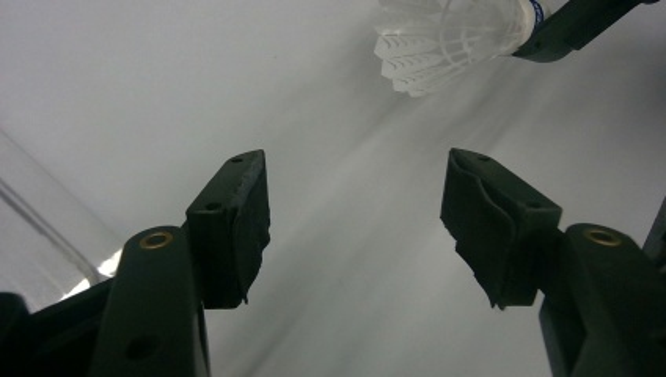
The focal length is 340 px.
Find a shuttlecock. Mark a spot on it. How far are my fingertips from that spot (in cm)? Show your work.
Where the fingertips would meet: pixel (348, 173), depth ≈ 10.8 cm
Shuttlecock: pixel (440, 35), depth ≈ 15.5 cm
Ahead = object depth - fingertip depth = 15.5 - 10.8 = 4.7 cm
Right of the fingertips ≈ 4.4 cm
Down from the fingertips ≈ -6.6 cm
Total distance = √(ahead² + right² + down²) = √(4.7² + 4.4² + (-6.6)²) = 9.2 cm
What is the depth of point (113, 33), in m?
0.201
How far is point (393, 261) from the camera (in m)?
0.171
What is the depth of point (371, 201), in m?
0.181
